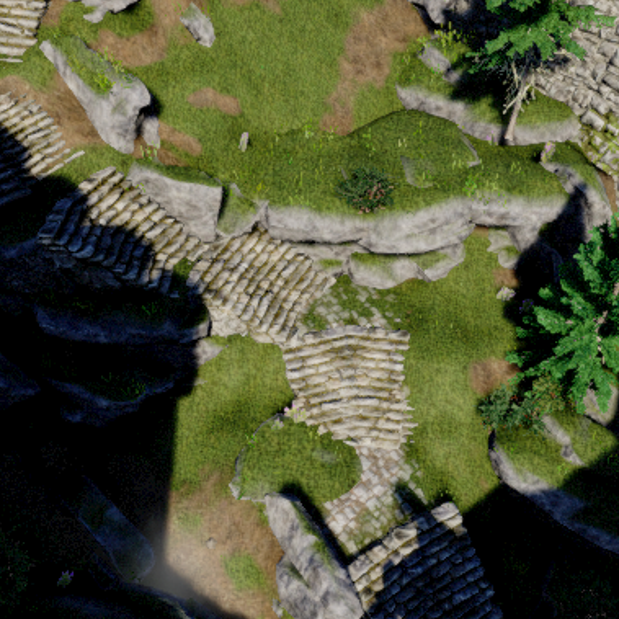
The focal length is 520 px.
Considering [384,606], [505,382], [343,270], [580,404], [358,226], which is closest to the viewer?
[384,606]

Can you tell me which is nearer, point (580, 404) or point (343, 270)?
point (580, 404)

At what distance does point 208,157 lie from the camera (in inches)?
773

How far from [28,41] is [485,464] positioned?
65.7 ft

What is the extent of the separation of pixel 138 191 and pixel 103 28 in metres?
5.78

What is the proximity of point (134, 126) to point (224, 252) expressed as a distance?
15.8 ft

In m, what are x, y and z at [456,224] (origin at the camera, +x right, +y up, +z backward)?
(5.10, 2.77, -18.44)

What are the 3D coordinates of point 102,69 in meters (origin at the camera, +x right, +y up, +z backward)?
(-6.56, 7.43, -18.60)

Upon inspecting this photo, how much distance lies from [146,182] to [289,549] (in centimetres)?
1258

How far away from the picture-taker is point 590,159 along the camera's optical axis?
20.8 meters

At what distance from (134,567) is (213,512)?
270 centimetres

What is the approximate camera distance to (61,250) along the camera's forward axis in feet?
51.7

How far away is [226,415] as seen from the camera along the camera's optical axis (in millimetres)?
17368

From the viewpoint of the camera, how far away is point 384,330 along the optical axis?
58.2 feet

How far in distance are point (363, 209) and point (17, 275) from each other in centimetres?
1102

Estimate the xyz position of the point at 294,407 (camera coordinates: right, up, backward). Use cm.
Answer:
(-45, -328, -1680)

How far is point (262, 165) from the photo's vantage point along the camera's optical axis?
797 inches

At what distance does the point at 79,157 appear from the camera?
17999 mm

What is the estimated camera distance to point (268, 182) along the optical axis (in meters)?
19.6

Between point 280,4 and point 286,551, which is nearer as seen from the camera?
point 286,551

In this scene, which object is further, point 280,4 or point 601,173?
point 280,4

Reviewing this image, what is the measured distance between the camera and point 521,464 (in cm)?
1543

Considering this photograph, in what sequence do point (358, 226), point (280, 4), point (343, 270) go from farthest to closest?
point (280, 4), point (343, 270), point (358, 226)
